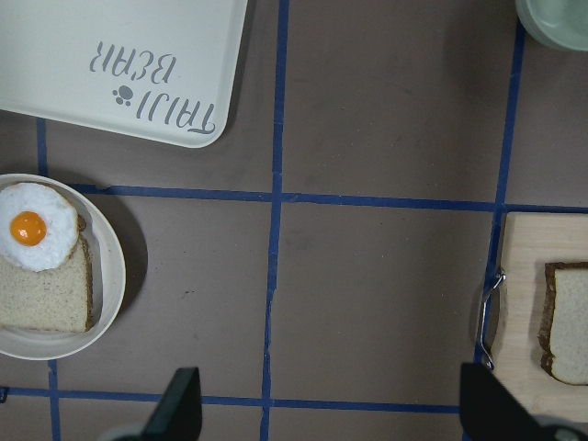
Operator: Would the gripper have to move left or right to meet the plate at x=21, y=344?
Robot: left
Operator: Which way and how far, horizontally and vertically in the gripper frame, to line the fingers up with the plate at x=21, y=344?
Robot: left 310 millimetres / down 109 millimetres
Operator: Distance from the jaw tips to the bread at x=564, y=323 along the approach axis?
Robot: about 280 millimetres
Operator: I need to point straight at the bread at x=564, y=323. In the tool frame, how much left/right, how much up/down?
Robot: right 269 millimetres / down 82 millimetres
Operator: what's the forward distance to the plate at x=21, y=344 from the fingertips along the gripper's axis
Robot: about 289 millimetres
